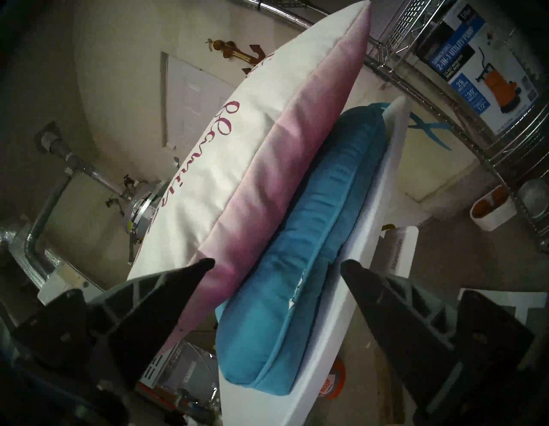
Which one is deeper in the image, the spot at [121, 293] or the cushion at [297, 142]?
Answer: The cushion at [297, 142]
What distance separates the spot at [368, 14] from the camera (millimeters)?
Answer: 191mm
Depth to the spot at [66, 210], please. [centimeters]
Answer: 190.7cm
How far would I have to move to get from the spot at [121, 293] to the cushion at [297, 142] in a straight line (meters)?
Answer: 0.184m
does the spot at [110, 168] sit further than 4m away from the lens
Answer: No
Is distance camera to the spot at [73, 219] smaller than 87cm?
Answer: No
